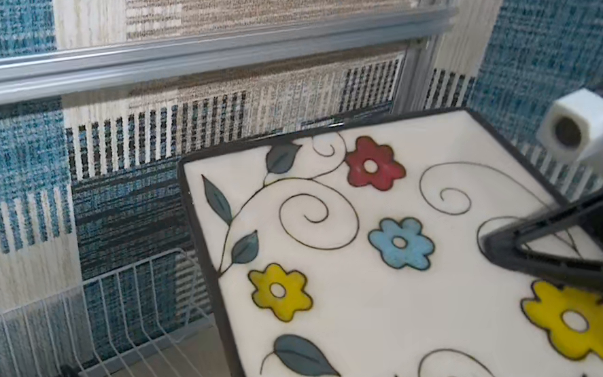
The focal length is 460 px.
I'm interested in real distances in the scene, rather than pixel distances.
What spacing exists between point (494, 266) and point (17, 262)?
446 mm

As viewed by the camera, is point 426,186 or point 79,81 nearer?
point 426,186

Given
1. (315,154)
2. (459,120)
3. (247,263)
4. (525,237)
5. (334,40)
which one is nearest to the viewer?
(247,263)

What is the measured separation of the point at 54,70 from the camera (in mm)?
362

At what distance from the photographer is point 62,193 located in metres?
0.46

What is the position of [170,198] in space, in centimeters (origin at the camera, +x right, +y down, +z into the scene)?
(-17.2, 1.0, 58.0)

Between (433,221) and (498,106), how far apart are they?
20.21 inches

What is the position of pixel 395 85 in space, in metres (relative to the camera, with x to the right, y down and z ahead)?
(0.134, -0.150, 0.832)

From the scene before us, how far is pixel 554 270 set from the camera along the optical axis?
0.920 ft

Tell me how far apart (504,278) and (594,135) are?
0.11m

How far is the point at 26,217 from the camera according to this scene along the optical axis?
43.9 centimetres

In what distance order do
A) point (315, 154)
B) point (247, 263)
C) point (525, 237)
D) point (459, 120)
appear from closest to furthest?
point (247, 263)
point (525, 237)
point (315, 154)
point (459, 120)

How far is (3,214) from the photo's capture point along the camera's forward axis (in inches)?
16.48

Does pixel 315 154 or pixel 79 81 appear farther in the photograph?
pixel 79 81

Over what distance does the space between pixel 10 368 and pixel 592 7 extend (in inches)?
31.35

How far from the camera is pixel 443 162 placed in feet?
1.09

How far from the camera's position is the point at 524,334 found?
258 millimetres

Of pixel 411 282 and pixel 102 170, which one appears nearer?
pixel 411 282

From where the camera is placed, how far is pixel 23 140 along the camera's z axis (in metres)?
0.41

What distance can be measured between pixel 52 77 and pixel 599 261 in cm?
38.8

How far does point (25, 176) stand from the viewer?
0.42m

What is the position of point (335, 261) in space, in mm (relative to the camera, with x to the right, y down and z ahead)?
(16, 38, 269)

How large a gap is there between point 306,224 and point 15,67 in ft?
0.86
